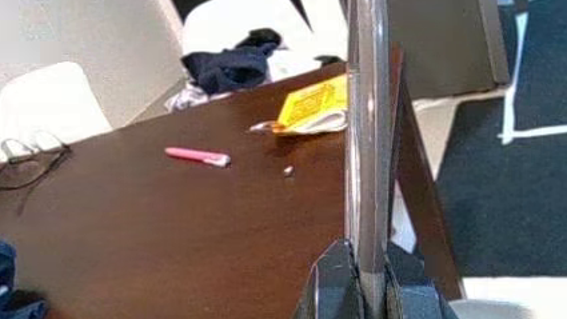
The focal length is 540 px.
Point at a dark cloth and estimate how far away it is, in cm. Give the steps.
Location: (235, 70)
Endpoints: (193, 81), (271, 52)
Span in the image = √((271 - 193)² + (81 - 52)²) = 83 px
Actual span ≈ 16.8 cm
Distance from the camera = focal length × actual span / span in the image = 540 × 16.8 / 83 = 109.3 cm
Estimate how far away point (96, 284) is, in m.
0.485
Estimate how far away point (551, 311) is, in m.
0.654
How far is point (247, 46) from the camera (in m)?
1.168
